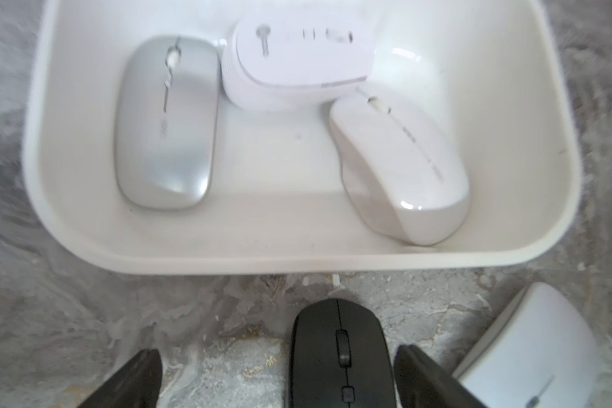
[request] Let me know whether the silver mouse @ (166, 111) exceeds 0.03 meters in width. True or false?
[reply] True.
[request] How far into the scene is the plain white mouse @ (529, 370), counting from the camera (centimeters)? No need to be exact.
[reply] About 14 centimeters.
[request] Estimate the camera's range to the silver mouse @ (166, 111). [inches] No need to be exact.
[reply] About 6 inches.
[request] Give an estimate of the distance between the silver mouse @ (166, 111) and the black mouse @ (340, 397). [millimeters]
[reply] About 170 millimeters.
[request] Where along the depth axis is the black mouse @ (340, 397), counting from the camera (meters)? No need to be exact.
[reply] About 0.13 meters.
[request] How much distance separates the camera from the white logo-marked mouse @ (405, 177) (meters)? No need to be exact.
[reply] About 0.15 meters.
